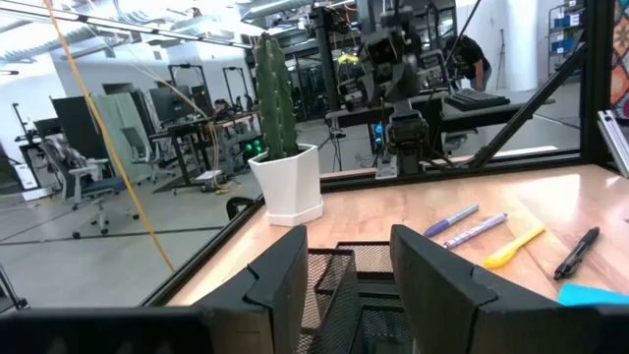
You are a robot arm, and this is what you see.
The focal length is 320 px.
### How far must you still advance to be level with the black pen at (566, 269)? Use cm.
20.5 cm

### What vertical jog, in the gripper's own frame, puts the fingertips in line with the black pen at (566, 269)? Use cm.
down by 16.1 cm

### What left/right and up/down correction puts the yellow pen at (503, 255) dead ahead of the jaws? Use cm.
right by 23.0 cm / down by 17.4 cm

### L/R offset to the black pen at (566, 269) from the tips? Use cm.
right by 27.1 cm

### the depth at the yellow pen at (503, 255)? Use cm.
40.8 cm

